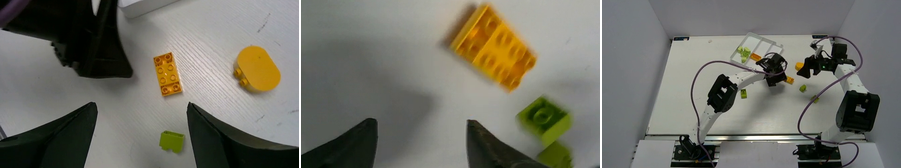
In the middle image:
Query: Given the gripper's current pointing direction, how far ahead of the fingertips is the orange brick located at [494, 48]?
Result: Around 3.8cm forward.
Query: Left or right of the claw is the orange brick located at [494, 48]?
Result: From what I can see, right.
